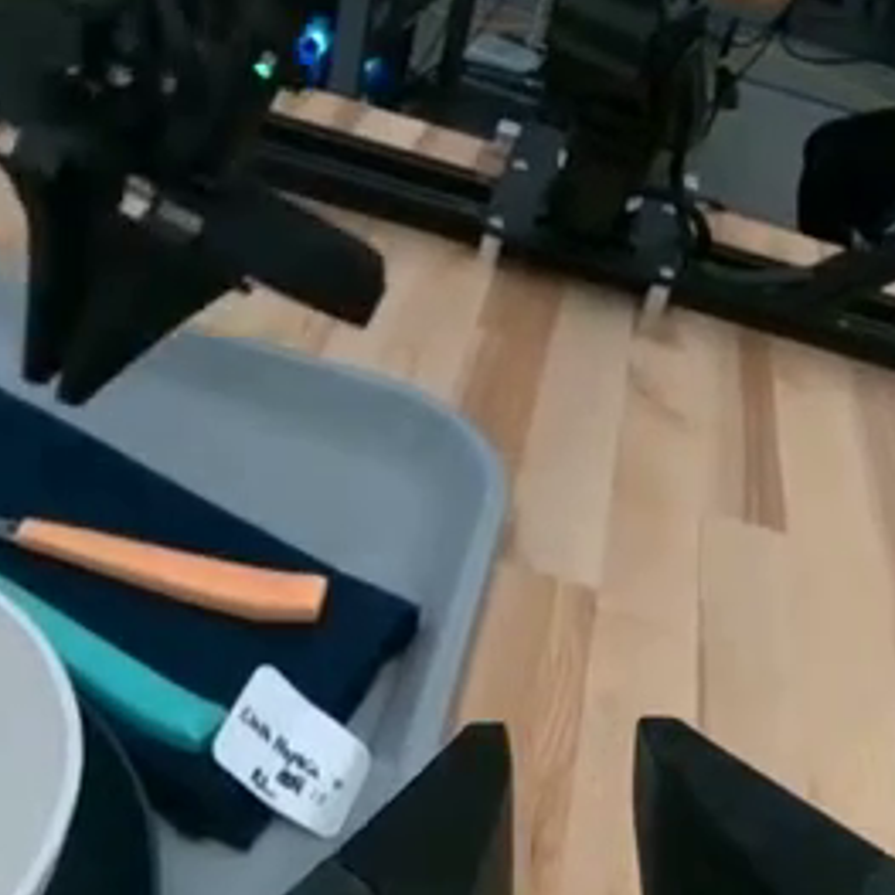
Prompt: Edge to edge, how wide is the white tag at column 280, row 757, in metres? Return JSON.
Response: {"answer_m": 0.034}

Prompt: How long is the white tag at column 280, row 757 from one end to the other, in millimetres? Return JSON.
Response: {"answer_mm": 49}

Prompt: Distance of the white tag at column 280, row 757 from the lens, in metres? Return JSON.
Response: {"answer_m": 0.342}

